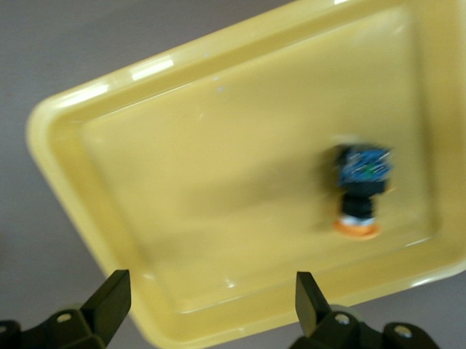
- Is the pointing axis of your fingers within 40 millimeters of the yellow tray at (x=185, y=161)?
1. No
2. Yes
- 1
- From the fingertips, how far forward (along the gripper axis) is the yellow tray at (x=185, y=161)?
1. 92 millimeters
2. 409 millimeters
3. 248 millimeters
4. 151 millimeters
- 1
